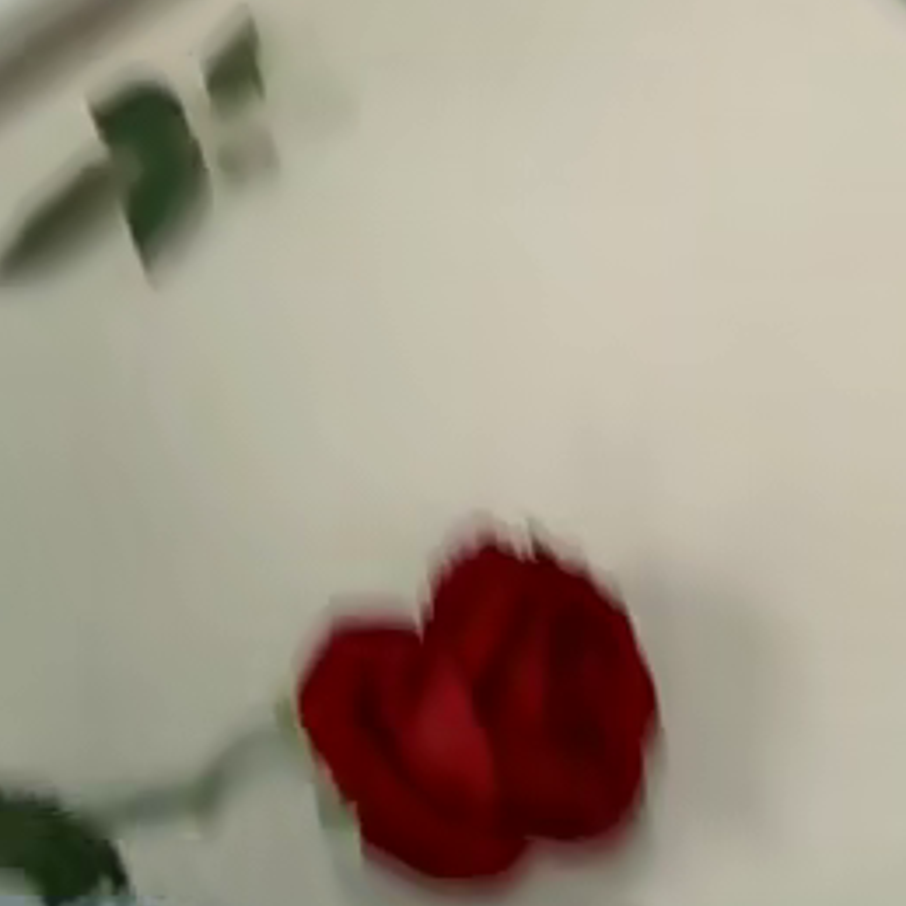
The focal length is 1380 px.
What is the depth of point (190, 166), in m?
0.553
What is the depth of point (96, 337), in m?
0.530
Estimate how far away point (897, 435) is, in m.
0.404
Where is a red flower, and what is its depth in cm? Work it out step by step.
Position in the image: (484, 704)
Endpoints: (344, 803), (635, 637)
Span in the image = √((635 - 344)² + (803 - 637)²) = 335 px
True span ≈ 8.6 cm
Depth = focal length · true span / span in the image = 1380 · 8.6 / 335 = 35.4 cm
